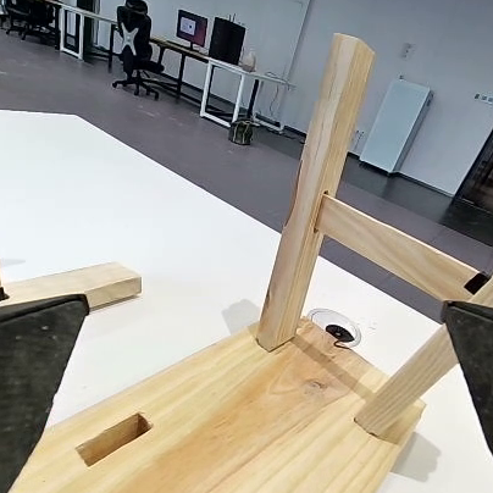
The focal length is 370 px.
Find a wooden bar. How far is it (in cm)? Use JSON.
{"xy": [349, 65], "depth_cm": 21.5}
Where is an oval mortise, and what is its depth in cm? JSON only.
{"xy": [129, 428], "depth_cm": 20.4}
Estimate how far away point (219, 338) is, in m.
0.310
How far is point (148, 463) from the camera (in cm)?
18.5
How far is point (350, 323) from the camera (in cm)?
39.6
